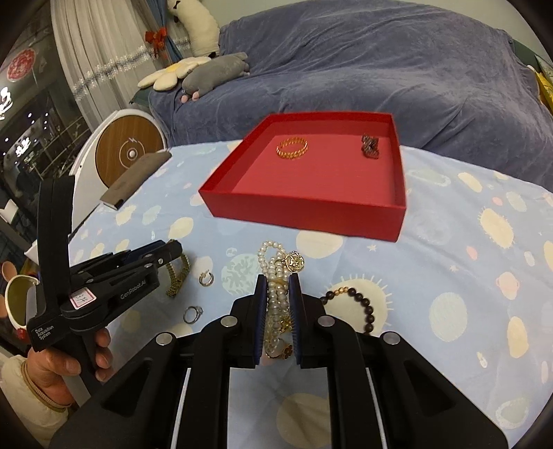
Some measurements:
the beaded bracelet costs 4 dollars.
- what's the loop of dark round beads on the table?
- it looks like a beaded bracelet.
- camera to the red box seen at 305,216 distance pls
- 0.222 metres
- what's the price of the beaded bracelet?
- 4 dollars
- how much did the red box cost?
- i can't tell its price from the photo.
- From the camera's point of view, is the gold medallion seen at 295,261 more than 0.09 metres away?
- yep
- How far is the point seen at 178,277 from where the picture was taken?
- 0.235 metres
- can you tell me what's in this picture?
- a black gripper reaches over a table with a spotted cloth, where pieces of jewelry lie near an open red box, with a covered couch and soft toys behind.
